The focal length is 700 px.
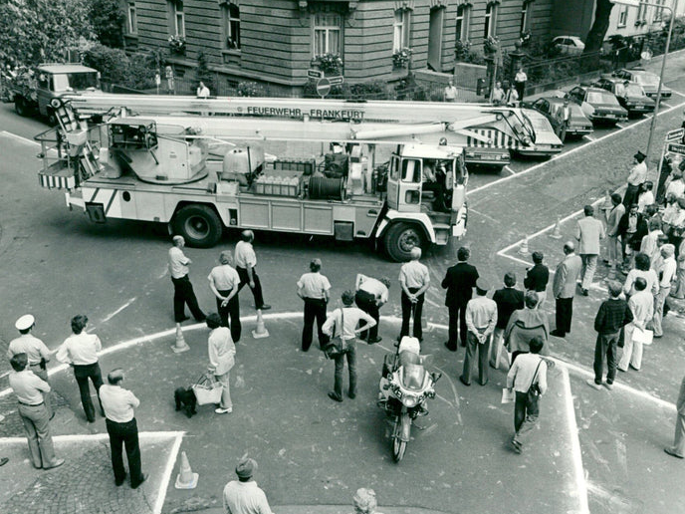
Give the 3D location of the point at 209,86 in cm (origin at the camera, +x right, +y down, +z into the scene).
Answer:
(-608, -781, 3185)

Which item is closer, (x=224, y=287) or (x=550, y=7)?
(x=224, y=287)

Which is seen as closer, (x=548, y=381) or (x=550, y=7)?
(x=548, y=381)

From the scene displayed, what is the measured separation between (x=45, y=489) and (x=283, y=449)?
9.85ft

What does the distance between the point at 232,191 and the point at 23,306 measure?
4919mm

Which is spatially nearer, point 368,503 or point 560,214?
point 368,503

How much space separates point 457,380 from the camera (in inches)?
441

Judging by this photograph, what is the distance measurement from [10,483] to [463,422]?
240 inches

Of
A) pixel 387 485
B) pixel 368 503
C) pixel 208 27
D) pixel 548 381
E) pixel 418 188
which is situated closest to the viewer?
pixel 368 503

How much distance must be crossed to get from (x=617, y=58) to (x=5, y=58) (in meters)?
34.1

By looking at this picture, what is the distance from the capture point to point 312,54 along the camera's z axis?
96.7 feet

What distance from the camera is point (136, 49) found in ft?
119

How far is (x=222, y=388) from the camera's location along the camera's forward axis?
10.1 metres

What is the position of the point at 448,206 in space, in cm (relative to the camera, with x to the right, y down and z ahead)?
(231, -109, 1516)

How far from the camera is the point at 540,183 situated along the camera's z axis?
21.2m

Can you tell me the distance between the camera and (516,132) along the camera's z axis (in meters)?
16.2

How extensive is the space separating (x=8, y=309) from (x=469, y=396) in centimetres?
873

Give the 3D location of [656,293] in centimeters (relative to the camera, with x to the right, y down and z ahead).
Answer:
(546, 63, 1213)

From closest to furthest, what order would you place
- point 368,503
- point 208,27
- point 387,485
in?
1. point 368,503
2. point 387,485
3. point 208,27

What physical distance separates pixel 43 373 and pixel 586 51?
118 ft

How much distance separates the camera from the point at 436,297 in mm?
14063

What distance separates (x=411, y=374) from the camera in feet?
29.5

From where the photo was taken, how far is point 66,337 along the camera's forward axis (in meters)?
12.3
